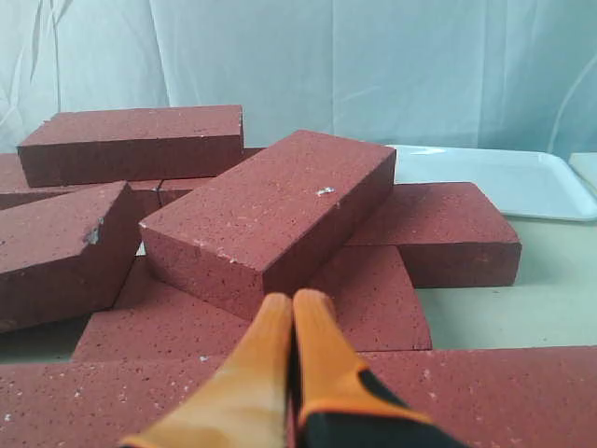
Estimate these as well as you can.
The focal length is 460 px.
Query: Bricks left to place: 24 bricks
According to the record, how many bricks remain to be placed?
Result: 24 bricks
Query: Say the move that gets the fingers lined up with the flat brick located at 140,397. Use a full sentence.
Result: For a straight-on approach to the flat brick located at 140,397, shift the end effector 3.5 in left and 5.0 in down.
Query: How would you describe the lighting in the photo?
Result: Bright and fairly even
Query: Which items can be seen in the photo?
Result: Several reddish bricks, a white tray and orange gripper fingers are in view.
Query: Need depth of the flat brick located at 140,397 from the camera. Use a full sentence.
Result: The flat brick located at 140,397 has a depth from the camera of 10.6 in.
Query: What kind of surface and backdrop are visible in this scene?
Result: The scene shows a pale, light-coloured surface in front of a light hanging sheet or curtain.
